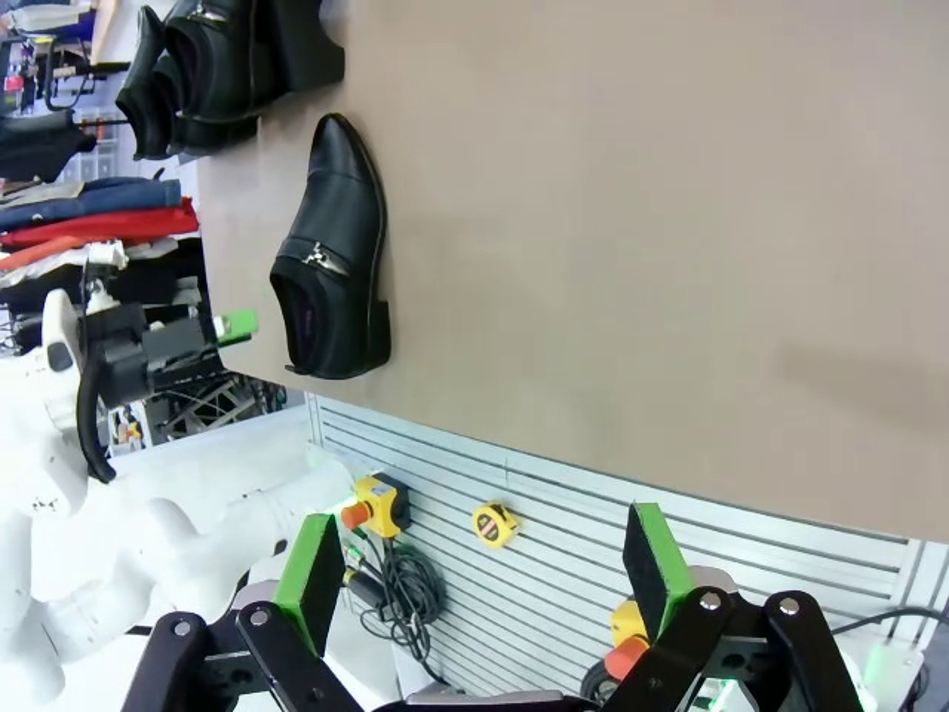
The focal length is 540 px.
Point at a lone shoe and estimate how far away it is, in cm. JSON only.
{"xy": [334, 251], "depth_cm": 48.9}
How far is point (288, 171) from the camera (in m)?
0.638
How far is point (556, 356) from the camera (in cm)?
40.9
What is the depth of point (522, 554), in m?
0.690
